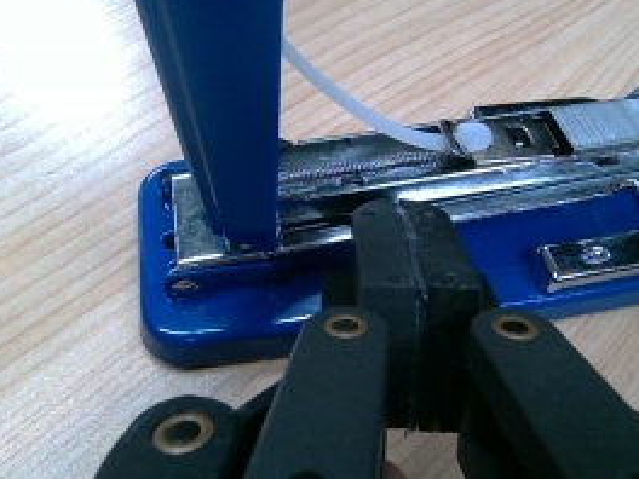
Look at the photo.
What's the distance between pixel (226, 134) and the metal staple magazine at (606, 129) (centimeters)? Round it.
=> 8 centimeters
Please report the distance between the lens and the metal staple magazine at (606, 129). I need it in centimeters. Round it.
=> 11 centimeters
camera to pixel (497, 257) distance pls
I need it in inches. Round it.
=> 5 inches
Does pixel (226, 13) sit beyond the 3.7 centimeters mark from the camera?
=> yes
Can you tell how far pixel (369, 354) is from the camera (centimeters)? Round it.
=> 6 centimeters
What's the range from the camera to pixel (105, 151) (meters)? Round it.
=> 0.14 meters
